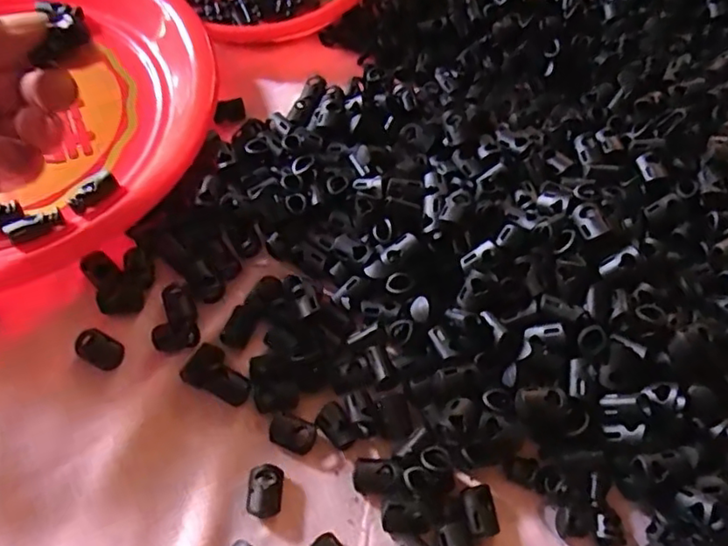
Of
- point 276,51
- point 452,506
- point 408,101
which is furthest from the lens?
point 276,51

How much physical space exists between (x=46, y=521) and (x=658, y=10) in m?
0.450

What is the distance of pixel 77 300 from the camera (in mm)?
292

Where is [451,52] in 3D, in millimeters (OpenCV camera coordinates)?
(56, -141, 383)

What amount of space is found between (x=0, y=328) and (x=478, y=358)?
0.225 metres

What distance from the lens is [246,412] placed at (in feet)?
0.892

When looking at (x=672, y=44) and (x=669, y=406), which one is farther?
(x=672, y=44)

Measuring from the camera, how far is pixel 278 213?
302mm

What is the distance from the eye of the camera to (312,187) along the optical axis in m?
0.317

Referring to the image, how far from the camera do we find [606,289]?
27.8cm

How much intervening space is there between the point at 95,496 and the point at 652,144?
1.060ft

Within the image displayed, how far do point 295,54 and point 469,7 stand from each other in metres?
0.118

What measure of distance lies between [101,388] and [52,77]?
137mm

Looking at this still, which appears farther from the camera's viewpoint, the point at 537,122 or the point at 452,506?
the point at 537,122

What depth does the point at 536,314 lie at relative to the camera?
27.6 cm

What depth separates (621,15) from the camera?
15.19 inches

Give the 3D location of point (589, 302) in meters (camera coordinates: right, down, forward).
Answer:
(0.104, 0.014, 0.276)

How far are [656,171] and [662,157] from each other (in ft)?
0.034

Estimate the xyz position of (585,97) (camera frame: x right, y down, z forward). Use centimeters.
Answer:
(13.7, -10.8, 36.8)

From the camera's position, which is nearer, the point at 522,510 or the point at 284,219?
the point at 522,510

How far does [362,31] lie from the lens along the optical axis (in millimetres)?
391

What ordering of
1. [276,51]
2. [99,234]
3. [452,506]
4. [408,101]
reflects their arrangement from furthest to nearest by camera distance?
1. [276,51]
2. [408,101]
3. [99,234]
4. [452,506]

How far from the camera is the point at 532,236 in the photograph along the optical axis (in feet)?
0.964
